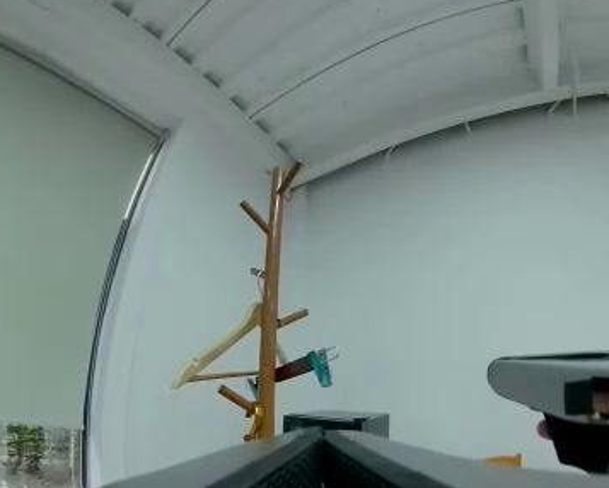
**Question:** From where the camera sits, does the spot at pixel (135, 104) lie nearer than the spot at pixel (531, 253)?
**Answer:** no

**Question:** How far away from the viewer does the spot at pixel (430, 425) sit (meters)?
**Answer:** 0.939 m

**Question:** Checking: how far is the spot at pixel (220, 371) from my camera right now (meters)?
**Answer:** 1.161 m

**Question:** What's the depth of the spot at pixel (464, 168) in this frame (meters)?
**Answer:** 1.478 m

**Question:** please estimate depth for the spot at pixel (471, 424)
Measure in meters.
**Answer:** 0.846 m

